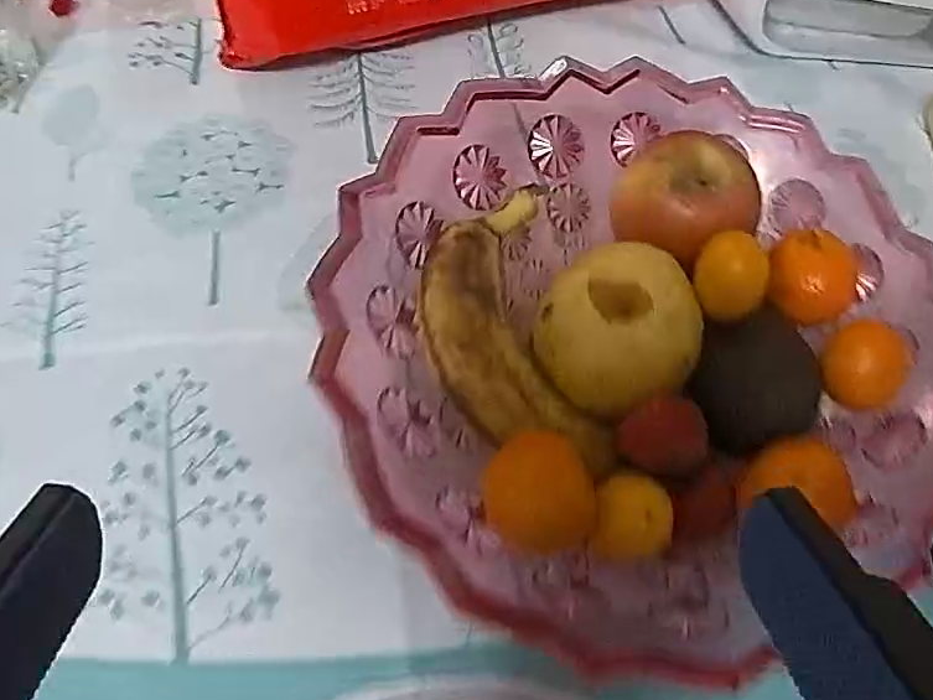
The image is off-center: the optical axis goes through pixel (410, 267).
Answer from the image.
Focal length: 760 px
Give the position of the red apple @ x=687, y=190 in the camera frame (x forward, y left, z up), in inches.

[11.8, -4.5, 1.4]

